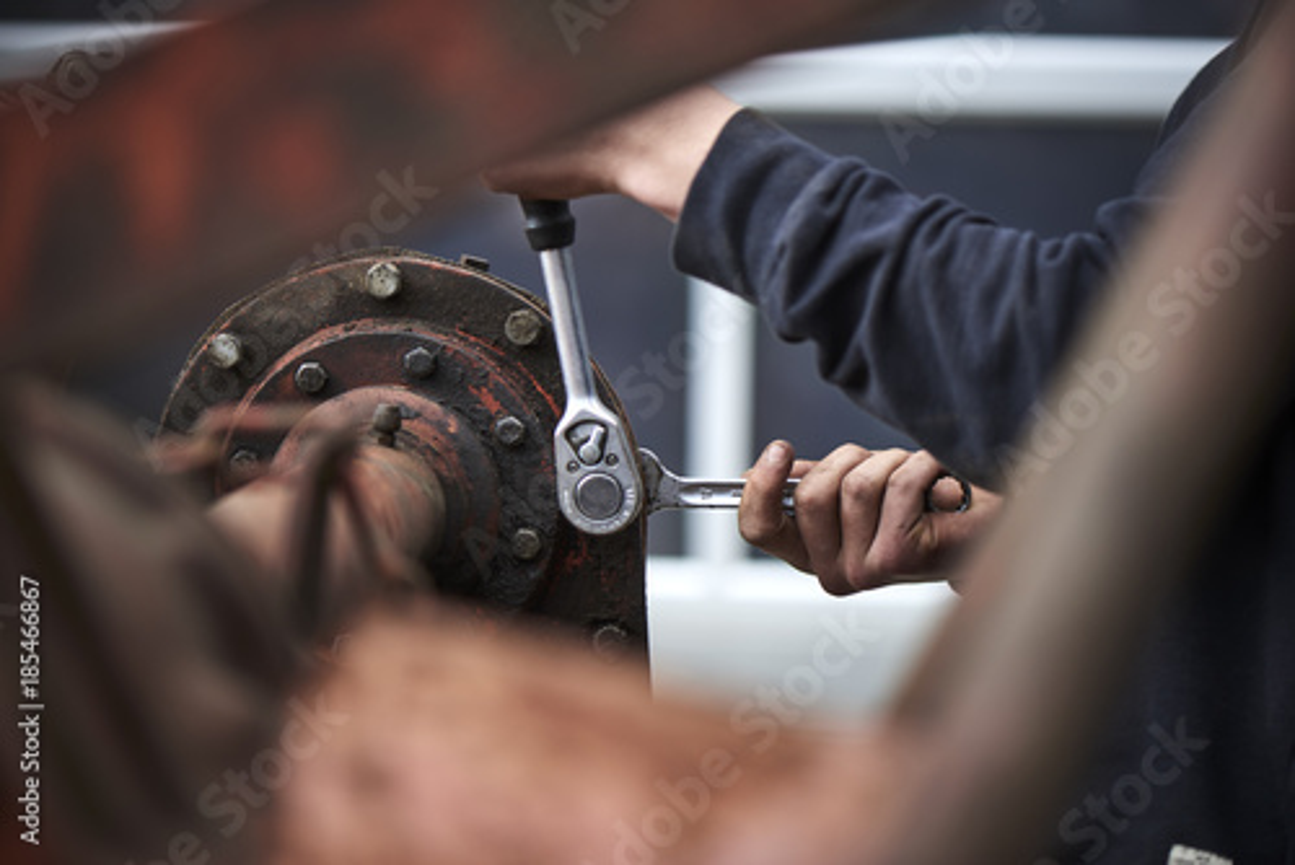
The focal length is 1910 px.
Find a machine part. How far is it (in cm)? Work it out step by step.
Position in the image: (428, 415)
Endpoints: (252, 296), (641, 576)
Size in the image = √((641 - 252)² + (576 - 296)²) = 479 px
Actual size ≈ 30.0 cm
Distance from the camera = focal length · actual size / size in the image = 1910 · 30.0 / 479 = 119.6 cm
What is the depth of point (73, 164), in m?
0.557
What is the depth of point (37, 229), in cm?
55.5
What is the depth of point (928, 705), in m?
0.571
